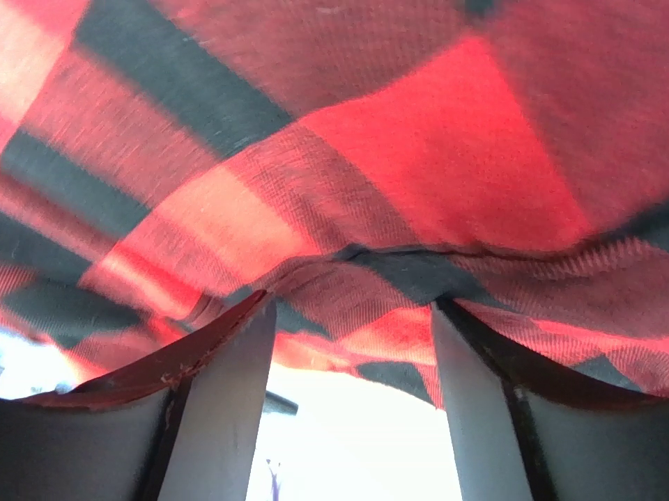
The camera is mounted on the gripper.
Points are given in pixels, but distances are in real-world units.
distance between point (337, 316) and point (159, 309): 2.8 inches.
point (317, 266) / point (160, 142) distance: 2.2 inches.
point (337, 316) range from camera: 6.2 inches.
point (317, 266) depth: 5.6 inches.
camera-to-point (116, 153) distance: 4.6 inches.
